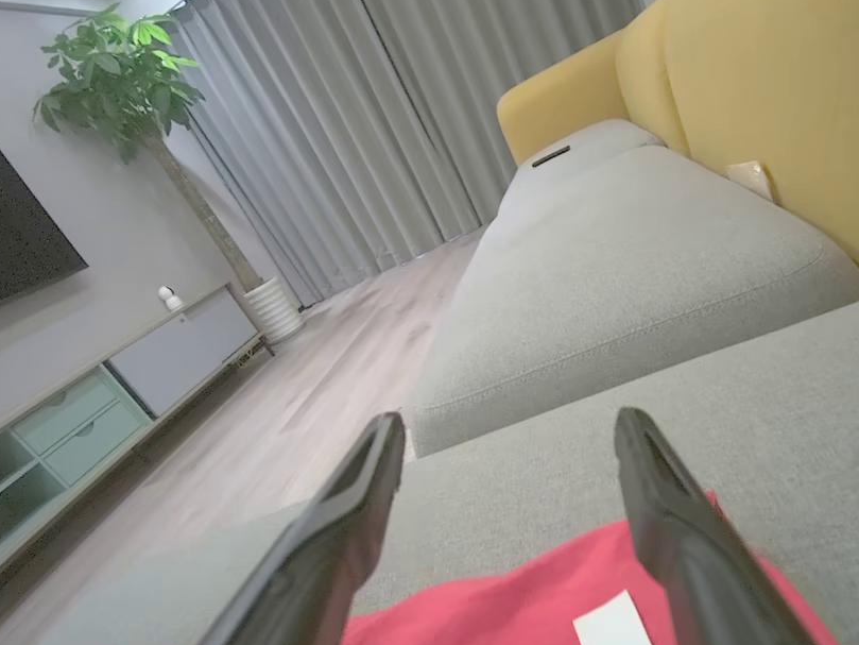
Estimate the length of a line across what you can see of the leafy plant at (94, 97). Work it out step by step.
True size ≈ 80.3 cm
Edge pixels: (47, 125), (175, 50)
Size in pixels = √((175 - 47)² + (125 - 50)²) = 148 px
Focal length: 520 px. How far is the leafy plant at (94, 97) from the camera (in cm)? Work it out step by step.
Depth = focal length · true size / size in pixels = 520 · 80.3 / 148 = 282.1 cm
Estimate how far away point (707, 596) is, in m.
0.070
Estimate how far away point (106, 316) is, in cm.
260.5
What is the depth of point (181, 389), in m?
2.470
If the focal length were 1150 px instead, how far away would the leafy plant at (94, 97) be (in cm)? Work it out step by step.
Depth = focal length · true size / size in pixels = 1150 · 80.3 / 148 = 624.0 cm
